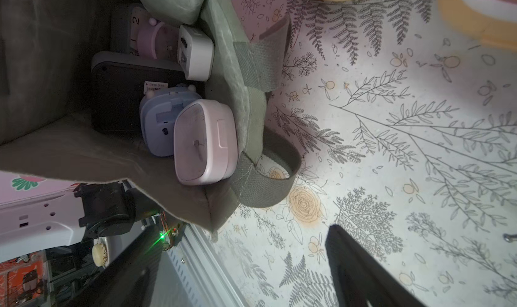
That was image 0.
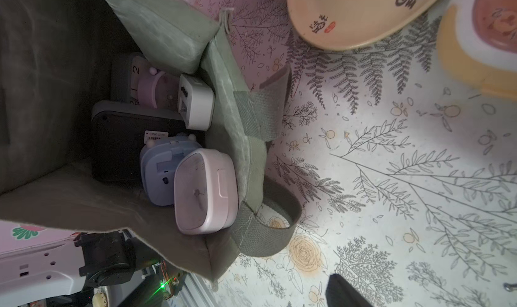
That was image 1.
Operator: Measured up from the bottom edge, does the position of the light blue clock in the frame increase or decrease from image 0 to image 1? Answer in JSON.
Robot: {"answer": "decrease"}
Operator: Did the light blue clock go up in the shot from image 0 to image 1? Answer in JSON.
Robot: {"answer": "no"}
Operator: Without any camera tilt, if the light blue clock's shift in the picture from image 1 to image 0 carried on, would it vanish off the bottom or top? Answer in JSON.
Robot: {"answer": "top"}
